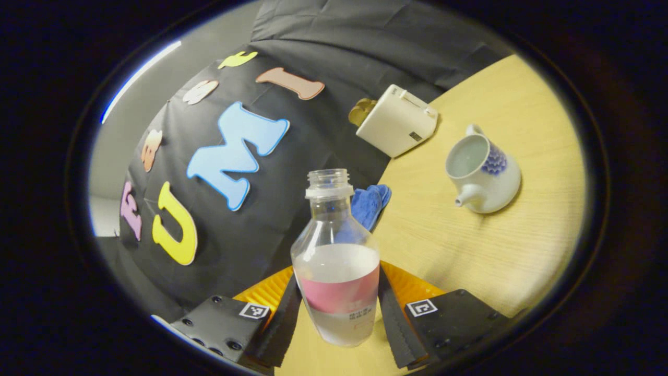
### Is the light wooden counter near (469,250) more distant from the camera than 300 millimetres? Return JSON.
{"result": false}

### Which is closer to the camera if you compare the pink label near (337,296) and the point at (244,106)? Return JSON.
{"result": "pink label near (337,296)"}

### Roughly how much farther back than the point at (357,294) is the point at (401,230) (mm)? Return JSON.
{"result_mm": 234}

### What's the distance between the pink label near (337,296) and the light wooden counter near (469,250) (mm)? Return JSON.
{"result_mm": 170}

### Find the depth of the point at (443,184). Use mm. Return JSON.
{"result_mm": 266}

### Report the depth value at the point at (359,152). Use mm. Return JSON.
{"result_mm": 540}

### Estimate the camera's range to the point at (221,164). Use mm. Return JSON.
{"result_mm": 483}

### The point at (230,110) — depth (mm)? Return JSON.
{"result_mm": 483}

